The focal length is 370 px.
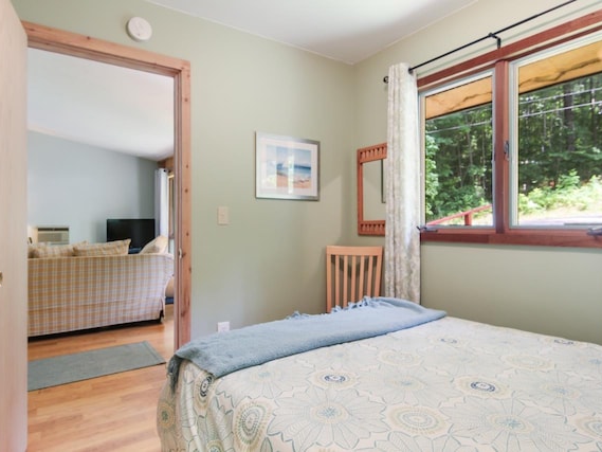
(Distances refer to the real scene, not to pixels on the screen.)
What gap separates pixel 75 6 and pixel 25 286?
4.87ft

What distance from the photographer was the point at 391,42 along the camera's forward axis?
105 inches

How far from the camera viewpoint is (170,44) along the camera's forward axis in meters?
2.21

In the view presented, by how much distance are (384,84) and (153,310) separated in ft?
11.0

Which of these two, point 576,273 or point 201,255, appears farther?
point 201,255

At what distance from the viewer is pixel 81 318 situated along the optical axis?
3689 millimetres

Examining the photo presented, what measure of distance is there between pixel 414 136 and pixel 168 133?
435 cm

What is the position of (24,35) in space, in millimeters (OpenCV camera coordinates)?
(-1262, -870, 1641)

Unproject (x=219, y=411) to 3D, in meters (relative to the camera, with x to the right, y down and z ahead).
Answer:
(-0.24, 0.54, 1.05)

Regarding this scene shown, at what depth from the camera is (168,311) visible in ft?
16.0

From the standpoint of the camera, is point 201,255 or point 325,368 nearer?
point 325,368

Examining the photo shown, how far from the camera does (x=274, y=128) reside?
8.63ft

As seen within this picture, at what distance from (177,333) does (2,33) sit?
173 cm

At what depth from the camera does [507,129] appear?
6.80 feet

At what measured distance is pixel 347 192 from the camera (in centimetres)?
301

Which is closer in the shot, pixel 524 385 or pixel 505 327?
pixel 524 385

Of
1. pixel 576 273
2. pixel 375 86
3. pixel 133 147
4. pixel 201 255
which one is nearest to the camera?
pixel 576 273

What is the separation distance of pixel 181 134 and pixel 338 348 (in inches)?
62.6

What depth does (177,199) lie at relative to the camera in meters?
2.28

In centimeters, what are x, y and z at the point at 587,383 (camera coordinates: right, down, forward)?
(86, 47, 112)

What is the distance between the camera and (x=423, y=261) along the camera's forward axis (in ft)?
8.13

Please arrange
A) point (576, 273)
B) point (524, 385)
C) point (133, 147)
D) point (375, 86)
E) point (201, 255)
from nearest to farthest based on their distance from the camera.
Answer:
point (524, 385), point (576, 273), point (201, 255), point (375, 86), point (133, 147)

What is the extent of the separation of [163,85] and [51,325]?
8.67 feet
